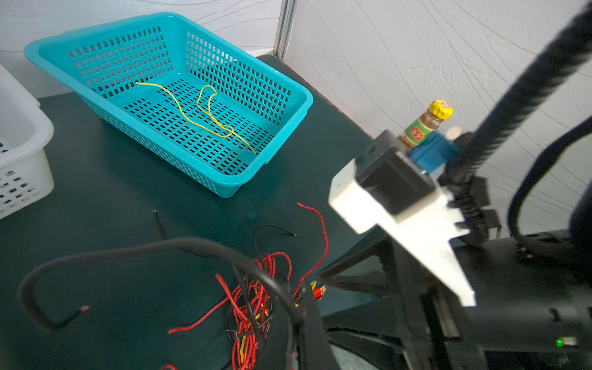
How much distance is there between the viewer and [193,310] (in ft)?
0.827

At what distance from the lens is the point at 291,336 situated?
6.7cm

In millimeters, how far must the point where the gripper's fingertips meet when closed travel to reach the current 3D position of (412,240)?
63

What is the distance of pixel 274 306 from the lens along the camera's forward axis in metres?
0.079

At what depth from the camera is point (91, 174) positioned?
0.307m

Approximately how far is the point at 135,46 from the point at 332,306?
538mm

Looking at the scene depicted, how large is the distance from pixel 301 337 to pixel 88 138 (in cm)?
44.4

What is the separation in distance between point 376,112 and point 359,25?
206 mm

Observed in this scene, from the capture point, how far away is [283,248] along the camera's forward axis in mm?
324

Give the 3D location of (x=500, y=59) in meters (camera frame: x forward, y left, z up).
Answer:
(0.378, -0.381, 0.202)

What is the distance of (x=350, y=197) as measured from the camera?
100 mm

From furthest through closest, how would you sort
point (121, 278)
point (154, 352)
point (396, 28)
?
point (396, 28), point (121, 278), point (154, 352)

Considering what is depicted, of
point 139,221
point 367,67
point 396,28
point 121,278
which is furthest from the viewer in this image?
point 367,67

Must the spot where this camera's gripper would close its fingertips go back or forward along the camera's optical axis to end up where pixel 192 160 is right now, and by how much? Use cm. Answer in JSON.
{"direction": "forward", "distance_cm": 15.3}

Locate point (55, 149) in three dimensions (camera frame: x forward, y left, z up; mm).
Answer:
(313, 357, 40)

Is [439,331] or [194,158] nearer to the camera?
[439,331]

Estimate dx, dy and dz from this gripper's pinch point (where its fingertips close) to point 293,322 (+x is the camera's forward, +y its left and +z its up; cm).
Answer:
(-2.2, -0.1, 0.4)

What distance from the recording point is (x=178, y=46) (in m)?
0.448

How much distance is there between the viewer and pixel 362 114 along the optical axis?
60.6 cm

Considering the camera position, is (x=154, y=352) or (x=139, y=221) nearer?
(x=154, y=352)

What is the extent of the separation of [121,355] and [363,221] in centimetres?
28.5

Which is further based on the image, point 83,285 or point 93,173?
point 93,173

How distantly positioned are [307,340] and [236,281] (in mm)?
245

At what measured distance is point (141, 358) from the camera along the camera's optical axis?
218 millimetres

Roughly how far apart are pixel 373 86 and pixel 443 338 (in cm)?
55.5

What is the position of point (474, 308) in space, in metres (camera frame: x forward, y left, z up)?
(0.111, -0.098, -0.066)

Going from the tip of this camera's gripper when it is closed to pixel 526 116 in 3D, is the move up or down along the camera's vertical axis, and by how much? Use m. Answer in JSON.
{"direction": "up", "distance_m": 0.068}
